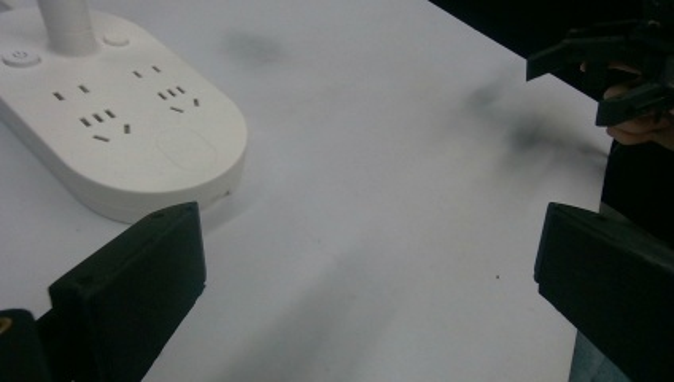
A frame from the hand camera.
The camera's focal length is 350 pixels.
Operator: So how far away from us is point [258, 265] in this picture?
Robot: 195 millimeters
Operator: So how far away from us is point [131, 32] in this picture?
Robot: 234 millimeters
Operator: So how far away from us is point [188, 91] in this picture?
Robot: 216 millimeters
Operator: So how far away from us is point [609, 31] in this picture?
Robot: 313 millimeters
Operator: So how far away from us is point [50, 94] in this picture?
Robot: 182 millimeters
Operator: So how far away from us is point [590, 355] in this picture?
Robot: 227 millimeters
